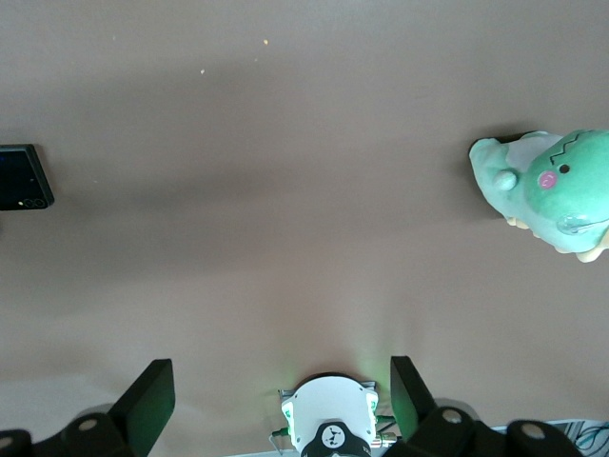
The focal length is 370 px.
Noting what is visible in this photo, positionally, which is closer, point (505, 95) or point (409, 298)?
point (505, 95)

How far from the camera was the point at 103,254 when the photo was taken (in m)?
0.538

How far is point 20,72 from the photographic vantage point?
414 mm

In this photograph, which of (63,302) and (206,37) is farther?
(63,302)

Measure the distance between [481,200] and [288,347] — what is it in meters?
0.394

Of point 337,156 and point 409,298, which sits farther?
point 409,298

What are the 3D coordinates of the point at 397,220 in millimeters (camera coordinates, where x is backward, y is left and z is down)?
(-530, -130, -14)

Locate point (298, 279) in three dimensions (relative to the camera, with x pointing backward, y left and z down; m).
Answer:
(-0.575, 0.013, 0.077)

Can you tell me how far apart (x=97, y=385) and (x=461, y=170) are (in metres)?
0.726

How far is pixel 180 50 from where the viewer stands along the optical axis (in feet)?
1.344

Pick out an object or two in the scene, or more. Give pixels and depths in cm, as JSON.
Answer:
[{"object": "phone", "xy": [21, 176], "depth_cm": 45.8}]

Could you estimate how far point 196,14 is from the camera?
39.3cm

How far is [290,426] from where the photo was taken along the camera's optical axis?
26.74 inches

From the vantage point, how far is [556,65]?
1.421ft

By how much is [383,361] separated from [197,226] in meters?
0.416

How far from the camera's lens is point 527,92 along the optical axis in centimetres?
44.8

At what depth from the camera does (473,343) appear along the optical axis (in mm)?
665

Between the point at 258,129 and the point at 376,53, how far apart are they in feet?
0.539
